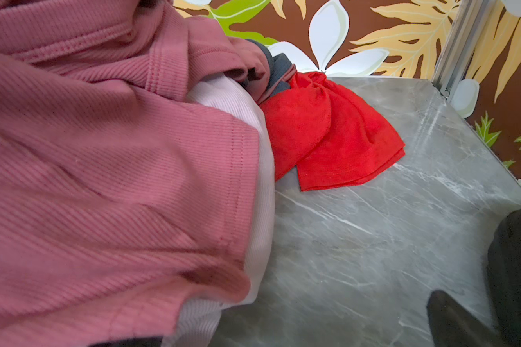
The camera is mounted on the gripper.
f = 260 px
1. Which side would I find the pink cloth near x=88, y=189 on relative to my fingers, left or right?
left
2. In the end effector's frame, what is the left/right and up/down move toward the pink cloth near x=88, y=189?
0.073 meters left / 0.035 meters up
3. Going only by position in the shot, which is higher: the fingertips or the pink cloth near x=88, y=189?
the pink cloth near x=88, y=189
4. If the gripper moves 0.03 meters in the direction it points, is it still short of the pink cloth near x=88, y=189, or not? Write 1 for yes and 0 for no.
0
